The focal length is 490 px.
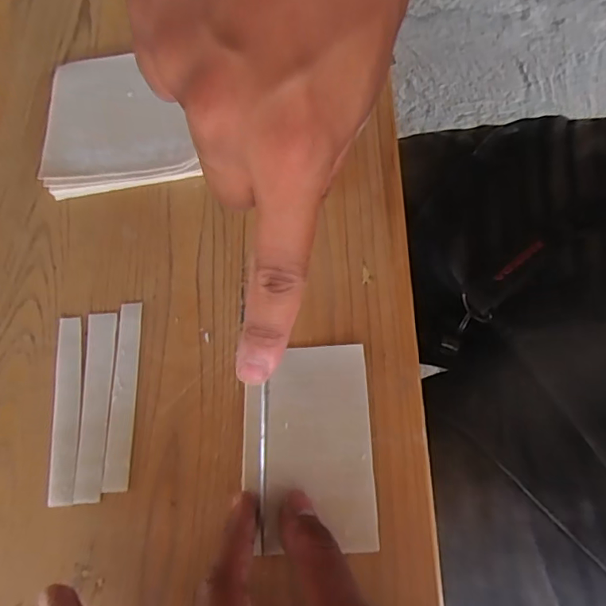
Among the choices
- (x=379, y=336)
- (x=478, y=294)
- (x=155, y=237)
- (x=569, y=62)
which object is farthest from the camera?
(x=569, y=62)

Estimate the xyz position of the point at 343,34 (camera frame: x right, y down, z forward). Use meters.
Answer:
(0.012, -0.080, 0.147)

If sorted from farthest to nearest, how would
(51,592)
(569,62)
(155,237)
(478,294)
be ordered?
(569,62) > (478,294) > (155,237) > (51,592)

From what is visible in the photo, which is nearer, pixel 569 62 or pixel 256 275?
pixel 256 275

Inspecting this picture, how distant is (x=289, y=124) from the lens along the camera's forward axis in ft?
0.494

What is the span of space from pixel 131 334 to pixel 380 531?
0.539 feet

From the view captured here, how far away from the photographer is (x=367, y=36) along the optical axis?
15.1 centimetres

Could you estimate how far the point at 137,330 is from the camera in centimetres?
27.4

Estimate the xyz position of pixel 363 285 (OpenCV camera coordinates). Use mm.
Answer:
(34, -10, 279)

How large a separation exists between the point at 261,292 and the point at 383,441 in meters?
0.113

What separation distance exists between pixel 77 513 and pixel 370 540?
14.3 centimetres

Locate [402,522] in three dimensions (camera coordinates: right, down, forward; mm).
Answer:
(47, 104, 234)

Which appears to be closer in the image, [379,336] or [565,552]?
[379,336]

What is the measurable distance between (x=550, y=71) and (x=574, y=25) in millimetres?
197

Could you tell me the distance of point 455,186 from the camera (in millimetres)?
416

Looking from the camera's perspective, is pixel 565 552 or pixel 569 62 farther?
pixel 569 62

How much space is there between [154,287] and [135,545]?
0.134m

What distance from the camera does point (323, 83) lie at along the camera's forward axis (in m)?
0.150

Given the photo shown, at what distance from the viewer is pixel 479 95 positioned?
124.4cm

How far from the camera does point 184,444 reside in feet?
0.825

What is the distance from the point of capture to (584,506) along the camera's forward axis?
306 mm

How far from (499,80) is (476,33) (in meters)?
0.179

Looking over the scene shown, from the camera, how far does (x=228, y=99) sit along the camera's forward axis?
151 millimetres
